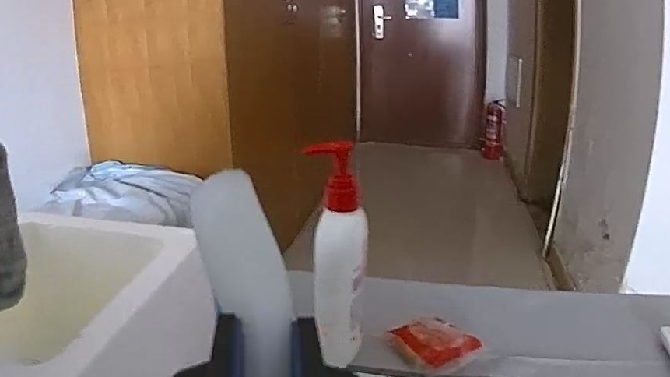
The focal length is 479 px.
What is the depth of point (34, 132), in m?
1.426
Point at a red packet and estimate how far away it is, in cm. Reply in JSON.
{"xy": [435, 341], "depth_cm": 39.5}
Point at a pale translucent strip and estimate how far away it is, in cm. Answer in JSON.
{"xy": [253, 300], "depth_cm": 12.5}
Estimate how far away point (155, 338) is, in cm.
25.0
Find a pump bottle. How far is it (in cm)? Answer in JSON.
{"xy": [340, 267], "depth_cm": 36.7}
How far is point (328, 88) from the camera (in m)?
2.796
